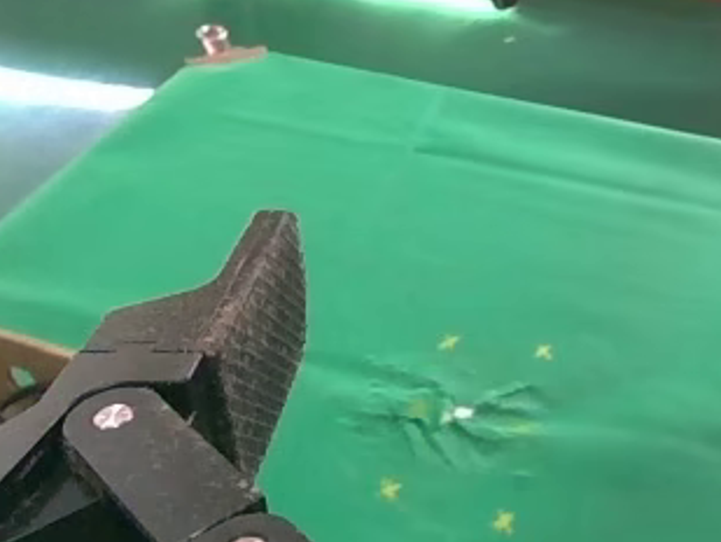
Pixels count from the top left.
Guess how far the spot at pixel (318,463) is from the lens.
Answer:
23.7 in
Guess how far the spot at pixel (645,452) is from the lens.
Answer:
23.4 in
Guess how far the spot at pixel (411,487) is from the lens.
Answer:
23.1 in
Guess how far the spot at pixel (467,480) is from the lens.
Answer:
23.2 in
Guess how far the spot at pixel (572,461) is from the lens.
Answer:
23.4 in
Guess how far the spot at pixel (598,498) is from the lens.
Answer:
22.5 in
